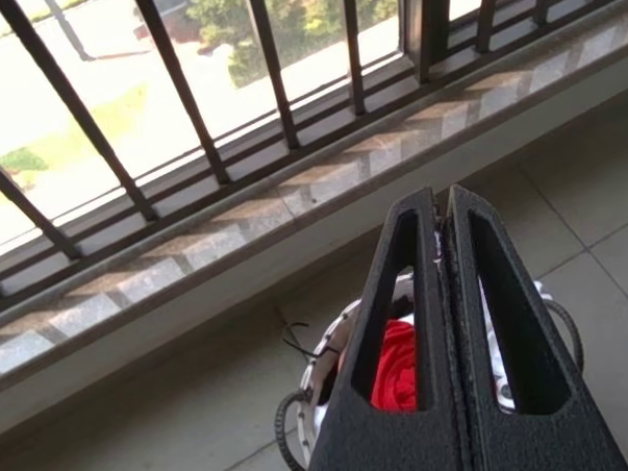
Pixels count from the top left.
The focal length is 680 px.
Using depth, how far is the spot at pixel (471, 16) from the spot at pixel (27, 333) in meters?
roughly 0.92 meters

What is the distance between the camera and the spot at pixel (573, 169) in meters?
roughly 1.44 meters

What's the depth to the spot at pixel (27, 333) in meters?
roughly 1.13 meters

Compute the depth of the spot at pixel (471, 16) in camera coordinates. (Unit: meters)
roughly 1.19 meters

Camera distance of the spot at pixel (465, 132) in meters?
roughly 1.21 meters

